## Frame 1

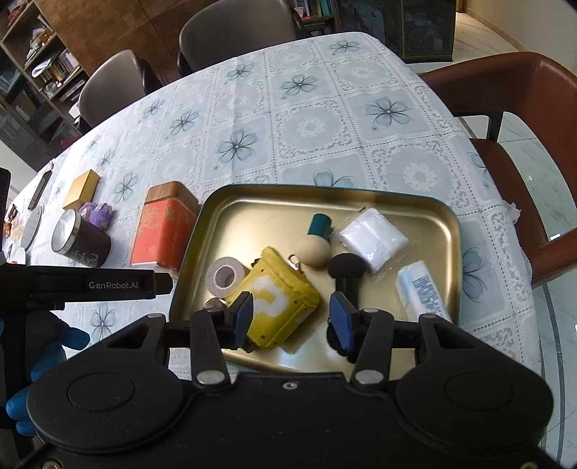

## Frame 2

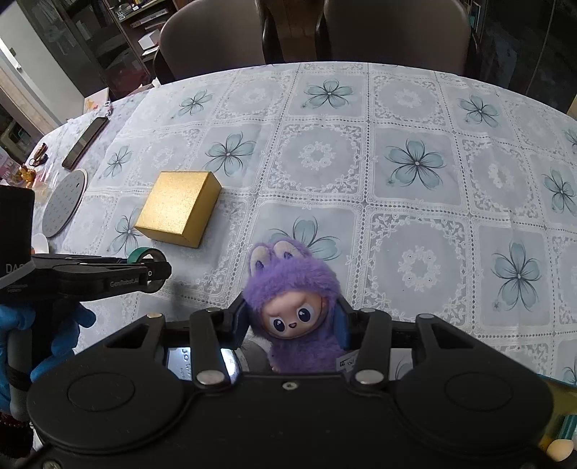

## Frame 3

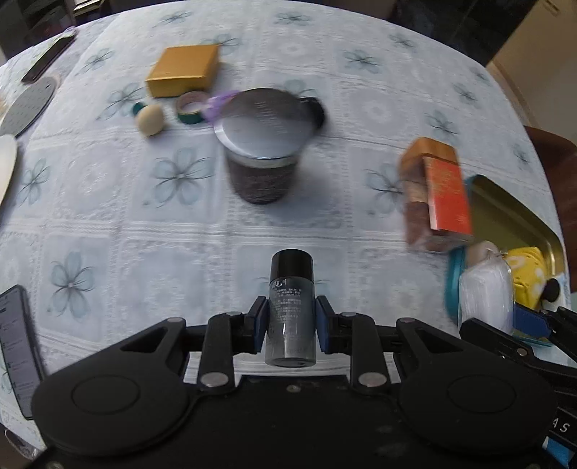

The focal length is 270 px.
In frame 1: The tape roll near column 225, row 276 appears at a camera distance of 29.6cm.
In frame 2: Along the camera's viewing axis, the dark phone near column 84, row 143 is 47.9cm out.
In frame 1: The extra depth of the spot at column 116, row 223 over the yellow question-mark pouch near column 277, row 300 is 19.8cm.
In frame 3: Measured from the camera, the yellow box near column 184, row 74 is 27.6cm away.
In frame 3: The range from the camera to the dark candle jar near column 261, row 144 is 19.4cm.
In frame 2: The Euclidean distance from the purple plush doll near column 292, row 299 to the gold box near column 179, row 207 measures 22.2cm.
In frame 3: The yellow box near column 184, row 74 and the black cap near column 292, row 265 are 29.2cm apart.
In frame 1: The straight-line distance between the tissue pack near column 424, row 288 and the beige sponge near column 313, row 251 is 11.5cm.
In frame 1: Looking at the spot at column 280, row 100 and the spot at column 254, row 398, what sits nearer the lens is the spot at column 254, row 398.
